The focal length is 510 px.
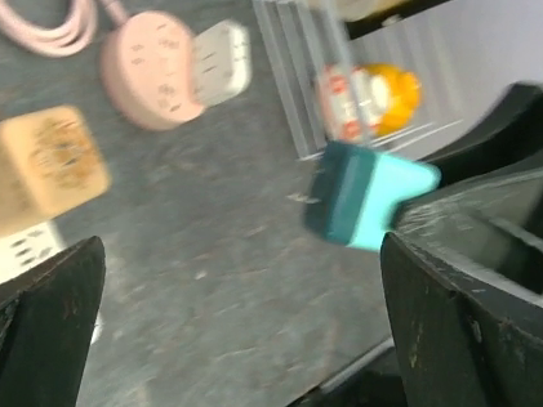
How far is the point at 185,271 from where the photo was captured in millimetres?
444

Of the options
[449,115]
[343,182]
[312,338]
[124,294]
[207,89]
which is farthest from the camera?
[449,115]

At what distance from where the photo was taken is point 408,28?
2.753ft

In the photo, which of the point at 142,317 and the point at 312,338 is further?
the point at 312,338

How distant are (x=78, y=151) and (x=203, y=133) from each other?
216 mm

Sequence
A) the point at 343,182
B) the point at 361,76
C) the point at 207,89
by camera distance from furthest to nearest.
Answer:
the point at 361,76, the point at 207,89, the point at 343,182

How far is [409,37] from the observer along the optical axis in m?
0.84

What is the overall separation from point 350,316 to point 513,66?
1.470ft

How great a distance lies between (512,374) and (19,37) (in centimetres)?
37.3

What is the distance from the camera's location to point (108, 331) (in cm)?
37.7

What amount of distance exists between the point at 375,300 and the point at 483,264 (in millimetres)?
473

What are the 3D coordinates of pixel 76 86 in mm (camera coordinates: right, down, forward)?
(-155, -93, 392)

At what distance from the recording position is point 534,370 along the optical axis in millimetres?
74

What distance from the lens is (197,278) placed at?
0.45 metres

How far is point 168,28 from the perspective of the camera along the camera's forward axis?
0.44 m

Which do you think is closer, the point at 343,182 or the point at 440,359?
the point at 440,359

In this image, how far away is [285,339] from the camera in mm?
531

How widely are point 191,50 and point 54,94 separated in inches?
5.15

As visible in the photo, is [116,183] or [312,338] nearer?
[116,183]

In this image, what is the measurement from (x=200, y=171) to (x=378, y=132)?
31.2 centimetres

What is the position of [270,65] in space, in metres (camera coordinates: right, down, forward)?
(-0.002, -0.166, 0.602)

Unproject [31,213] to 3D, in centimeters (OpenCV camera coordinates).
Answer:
(-12.6, 0.5, 25.9)

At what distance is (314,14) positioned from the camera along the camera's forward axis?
68.7 centimetres
